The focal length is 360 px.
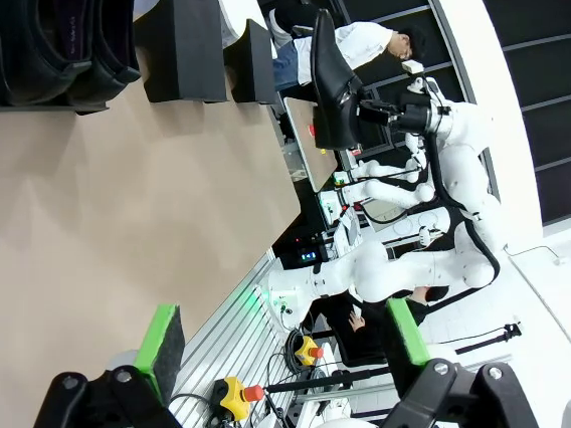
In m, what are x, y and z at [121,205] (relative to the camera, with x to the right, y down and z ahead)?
(-0.228, -0.011, 0.473)

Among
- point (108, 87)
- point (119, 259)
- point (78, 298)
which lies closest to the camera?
point (108, 87)

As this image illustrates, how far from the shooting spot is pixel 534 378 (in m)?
2.023

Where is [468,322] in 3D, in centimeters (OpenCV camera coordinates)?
(170.9, 101.1, 301.2)

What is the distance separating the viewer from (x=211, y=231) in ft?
2.268

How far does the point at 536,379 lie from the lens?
200.0cm

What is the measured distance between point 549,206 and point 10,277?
485.4 cm

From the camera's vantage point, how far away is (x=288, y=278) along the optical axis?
1159 millimetres

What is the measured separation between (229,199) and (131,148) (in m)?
0.311

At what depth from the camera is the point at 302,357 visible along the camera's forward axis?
3.835ft

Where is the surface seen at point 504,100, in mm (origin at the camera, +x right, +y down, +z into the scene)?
(2497, -1283, 3511)

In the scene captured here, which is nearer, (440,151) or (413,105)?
(413,105)

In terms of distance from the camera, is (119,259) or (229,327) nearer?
(119,259)

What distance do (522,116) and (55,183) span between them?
4.466m

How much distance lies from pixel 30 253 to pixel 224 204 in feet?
1.564

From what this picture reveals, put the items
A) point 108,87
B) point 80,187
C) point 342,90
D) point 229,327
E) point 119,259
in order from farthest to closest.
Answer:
point 229,327, point 342,90, point 119,259, point 80,187, point 108,87

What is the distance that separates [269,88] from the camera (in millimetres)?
1080

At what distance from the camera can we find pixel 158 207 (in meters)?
0.554

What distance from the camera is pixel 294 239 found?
2.452 m

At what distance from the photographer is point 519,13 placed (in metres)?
3.121

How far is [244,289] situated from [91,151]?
68.8 cm

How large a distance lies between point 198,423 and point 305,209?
1.683 m
